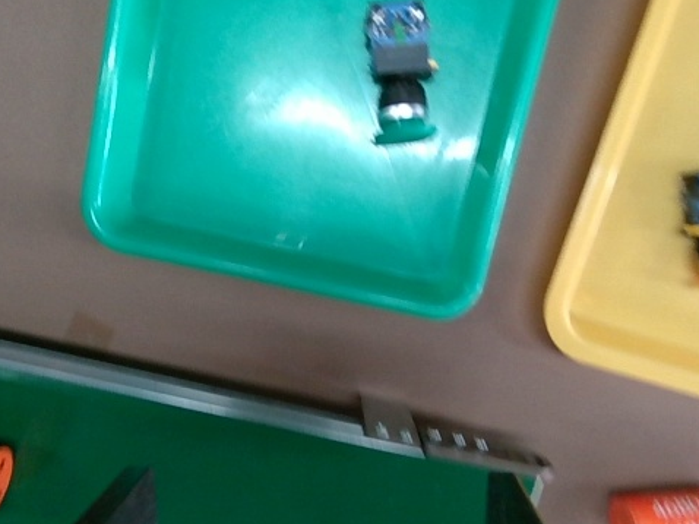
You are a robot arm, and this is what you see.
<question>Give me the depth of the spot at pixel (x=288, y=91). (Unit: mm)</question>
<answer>361</answer>
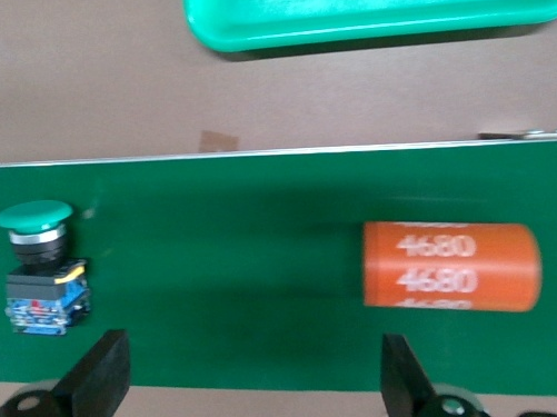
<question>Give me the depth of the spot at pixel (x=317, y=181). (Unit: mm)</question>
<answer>245</answer>
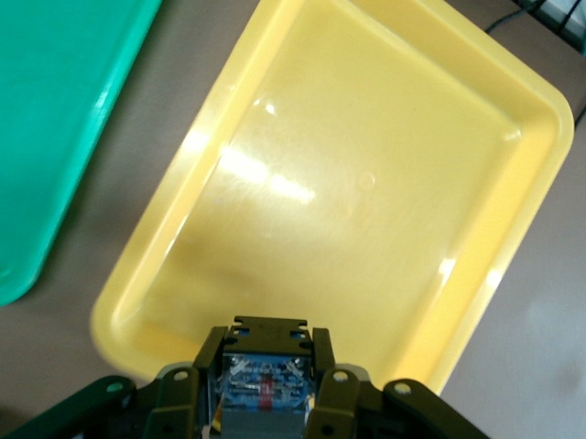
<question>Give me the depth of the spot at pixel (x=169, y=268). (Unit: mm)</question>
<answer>259</answer>
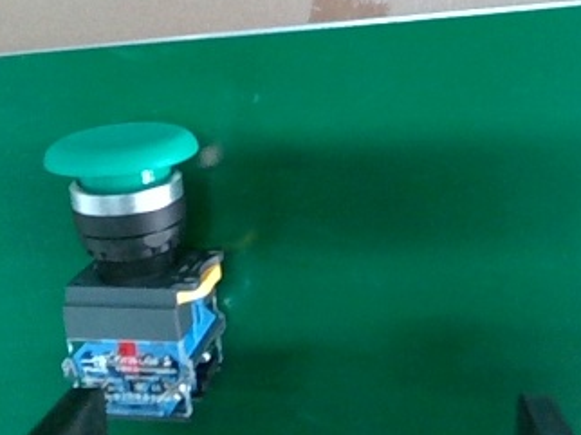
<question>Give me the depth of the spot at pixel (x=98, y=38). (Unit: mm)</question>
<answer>278</answer>
